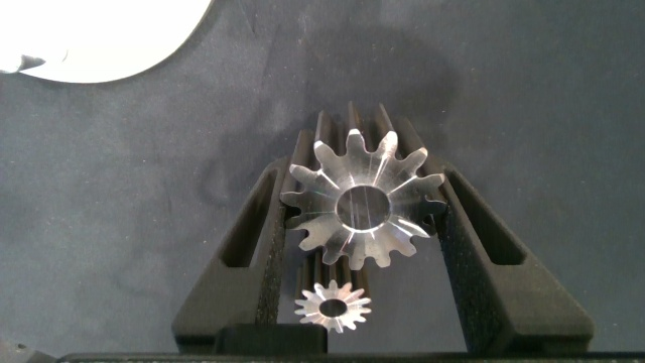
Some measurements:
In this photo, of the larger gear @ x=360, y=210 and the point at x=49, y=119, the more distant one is the point at x=49, y=119.
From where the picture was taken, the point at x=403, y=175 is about 9.6 cm away.
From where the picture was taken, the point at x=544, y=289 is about 7.0 cm away.
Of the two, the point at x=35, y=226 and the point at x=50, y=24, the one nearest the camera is the point at x=50, y=24.
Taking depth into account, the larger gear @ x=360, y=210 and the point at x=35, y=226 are 18.7 cm apart.
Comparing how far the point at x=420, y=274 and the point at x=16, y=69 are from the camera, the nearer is the point at x=16, y=69.
